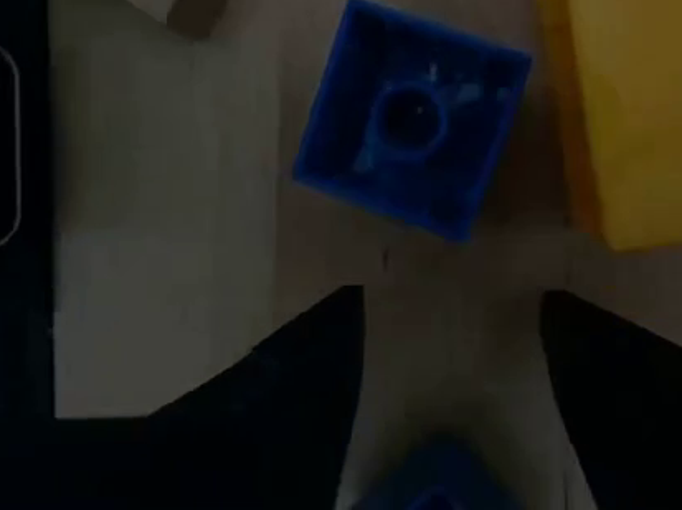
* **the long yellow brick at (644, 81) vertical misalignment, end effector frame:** Up 5 centimetres
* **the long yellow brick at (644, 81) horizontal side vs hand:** Right
